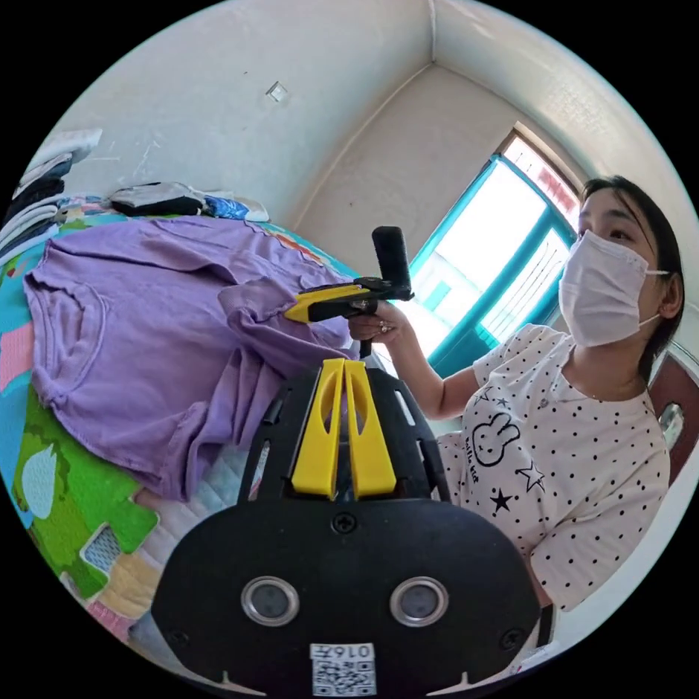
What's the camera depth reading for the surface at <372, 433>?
8cm
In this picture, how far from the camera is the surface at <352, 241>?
194cm
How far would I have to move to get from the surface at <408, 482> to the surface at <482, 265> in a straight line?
255cm
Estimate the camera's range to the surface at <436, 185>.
156cm
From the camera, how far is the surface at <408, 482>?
6cm
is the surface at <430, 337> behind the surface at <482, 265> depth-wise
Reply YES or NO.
YES
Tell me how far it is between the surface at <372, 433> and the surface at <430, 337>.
256cm
